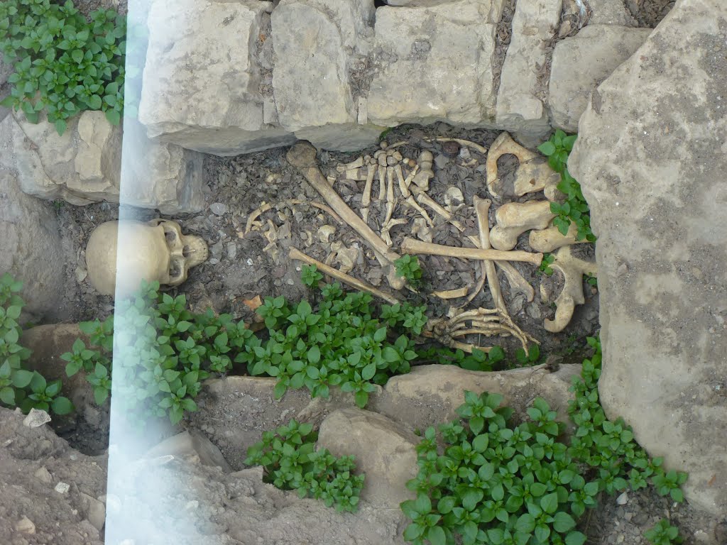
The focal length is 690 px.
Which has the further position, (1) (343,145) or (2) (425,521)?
(1) (343,145)

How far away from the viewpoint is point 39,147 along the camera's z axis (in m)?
3.24

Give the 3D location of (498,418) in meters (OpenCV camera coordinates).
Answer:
(0.53, 0.57, 2.70)

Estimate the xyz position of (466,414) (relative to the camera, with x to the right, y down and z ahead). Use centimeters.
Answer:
(40, 55, 268)

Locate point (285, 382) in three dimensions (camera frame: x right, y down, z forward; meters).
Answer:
(-0.33, 0.47, 2.98)

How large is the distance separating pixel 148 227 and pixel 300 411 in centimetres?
112

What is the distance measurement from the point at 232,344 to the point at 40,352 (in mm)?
884

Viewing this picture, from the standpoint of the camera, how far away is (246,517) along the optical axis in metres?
2.59

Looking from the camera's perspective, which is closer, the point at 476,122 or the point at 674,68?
the point at 674,68

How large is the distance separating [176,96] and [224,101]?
22cm

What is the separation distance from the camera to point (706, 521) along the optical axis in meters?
2.52

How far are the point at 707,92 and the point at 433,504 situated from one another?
178 centimetres

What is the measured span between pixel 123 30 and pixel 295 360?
1.72m

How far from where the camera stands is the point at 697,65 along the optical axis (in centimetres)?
244

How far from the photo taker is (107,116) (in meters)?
3.17

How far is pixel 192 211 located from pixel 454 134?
1.37 meters

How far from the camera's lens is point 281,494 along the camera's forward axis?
275cm

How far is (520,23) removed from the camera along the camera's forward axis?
9.05 ft

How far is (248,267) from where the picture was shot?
11.5 ft

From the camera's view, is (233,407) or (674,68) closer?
(674,68)

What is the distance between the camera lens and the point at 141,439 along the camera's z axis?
292 cm
